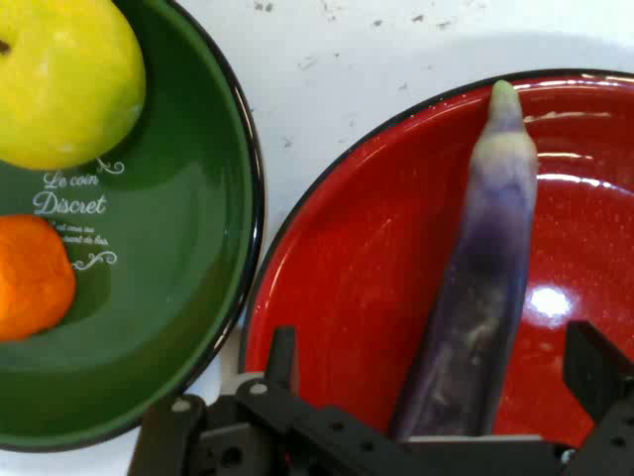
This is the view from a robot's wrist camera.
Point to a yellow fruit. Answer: (60,79)
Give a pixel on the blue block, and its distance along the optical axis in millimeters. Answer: I don't see a blue block.
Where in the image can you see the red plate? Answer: (356,278)
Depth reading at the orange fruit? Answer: Roughly 267 mm
